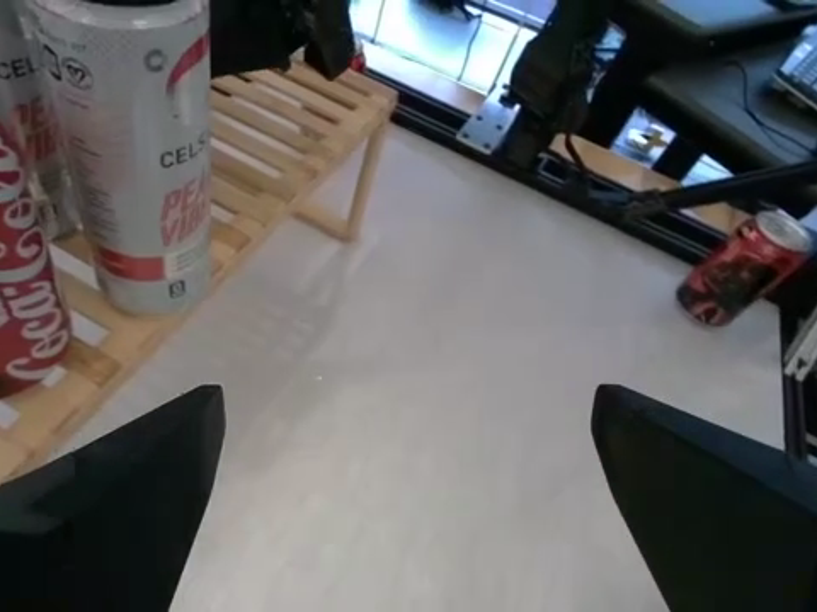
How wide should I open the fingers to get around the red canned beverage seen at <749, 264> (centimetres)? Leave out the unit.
6.4
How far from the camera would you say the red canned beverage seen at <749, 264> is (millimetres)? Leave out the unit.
536
